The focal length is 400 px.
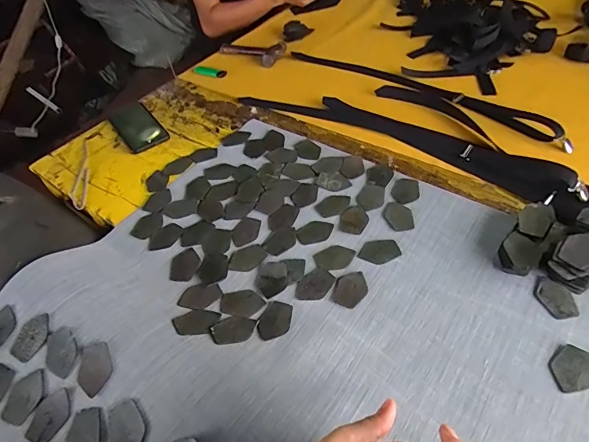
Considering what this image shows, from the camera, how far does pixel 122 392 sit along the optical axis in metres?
0.416

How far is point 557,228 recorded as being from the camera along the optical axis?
0.555 m

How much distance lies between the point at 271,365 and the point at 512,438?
25.2 centimetres

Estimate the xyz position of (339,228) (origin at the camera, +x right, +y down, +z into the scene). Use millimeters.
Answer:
(67, 11, 587)

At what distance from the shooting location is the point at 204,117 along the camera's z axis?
82.1 cm

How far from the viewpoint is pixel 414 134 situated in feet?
2.361

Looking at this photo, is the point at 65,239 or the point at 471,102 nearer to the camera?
the point at 65,239

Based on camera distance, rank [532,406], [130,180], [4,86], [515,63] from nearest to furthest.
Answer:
[532,406]
[130,180]
[515,63]
[4,86]

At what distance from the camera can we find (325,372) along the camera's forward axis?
44.5 cm

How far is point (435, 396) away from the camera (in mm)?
425

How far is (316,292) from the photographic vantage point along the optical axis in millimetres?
518

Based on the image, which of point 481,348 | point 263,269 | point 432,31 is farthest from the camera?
point 432,31

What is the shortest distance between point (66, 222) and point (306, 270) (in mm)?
407

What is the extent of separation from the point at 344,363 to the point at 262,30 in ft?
3.133

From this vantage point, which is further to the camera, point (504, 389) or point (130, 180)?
point (130, 180)

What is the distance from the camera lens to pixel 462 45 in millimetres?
884

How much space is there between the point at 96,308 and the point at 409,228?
427mm

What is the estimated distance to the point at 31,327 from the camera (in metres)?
0.474

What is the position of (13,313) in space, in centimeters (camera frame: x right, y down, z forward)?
(-34.3, 11.4, 49.0)

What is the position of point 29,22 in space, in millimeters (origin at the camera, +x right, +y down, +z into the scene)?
(-1468, -1100, 2214)

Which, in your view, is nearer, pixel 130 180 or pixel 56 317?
pixel 56 317

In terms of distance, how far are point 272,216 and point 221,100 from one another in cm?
37.3

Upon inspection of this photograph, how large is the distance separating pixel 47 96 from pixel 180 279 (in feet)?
7.888
